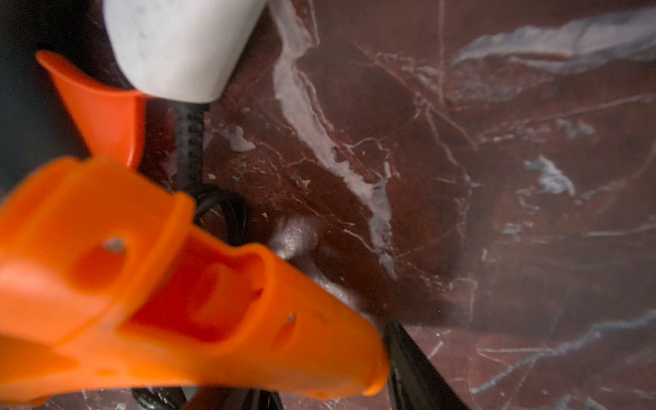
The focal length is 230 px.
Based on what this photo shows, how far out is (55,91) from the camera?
7.8 centimetres

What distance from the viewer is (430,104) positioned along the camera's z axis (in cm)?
7.4

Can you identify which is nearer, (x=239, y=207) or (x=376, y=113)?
(x=376, y=113)

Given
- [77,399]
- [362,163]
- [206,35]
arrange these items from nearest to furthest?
[206,35] < [362,163] < [77,399]

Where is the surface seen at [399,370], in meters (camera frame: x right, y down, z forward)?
(0.024, 0.052, 0.080)

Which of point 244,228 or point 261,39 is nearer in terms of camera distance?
point 261,39

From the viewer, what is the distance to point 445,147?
77mm

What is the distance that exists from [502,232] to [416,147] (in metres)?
0.04

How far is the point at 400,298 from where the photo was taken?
0.328ft

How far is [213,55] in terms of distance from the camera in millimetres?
63

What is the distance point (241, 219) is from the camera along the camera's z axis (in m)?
0.10

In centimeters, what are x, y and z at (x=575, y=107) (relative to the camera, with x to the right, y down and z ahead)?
(6.9, -2.5, 6.6)

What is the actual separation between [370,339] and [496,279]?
51mm

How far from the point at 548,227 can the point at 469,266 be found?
1.03 inches

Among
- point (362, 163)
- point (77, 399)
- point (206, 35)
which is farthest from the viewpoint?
point (77, 399)

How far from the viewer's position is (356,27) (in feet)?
0.23

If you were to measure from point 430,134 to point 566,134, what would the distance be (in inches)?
1.44

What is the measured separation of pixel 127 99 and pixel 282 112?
0.168 feet

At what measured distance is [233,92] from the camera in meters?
0.09

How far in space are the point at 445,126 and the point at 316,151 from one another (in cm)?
4.4

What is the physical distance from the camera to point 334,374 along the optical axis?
73 mm

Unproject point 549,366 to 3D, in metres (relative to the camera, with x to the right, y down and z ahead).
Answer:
(0.086, 0.059, 0.095)

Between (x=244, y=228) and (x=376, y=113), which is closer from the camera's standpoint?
(x=376, y=113)
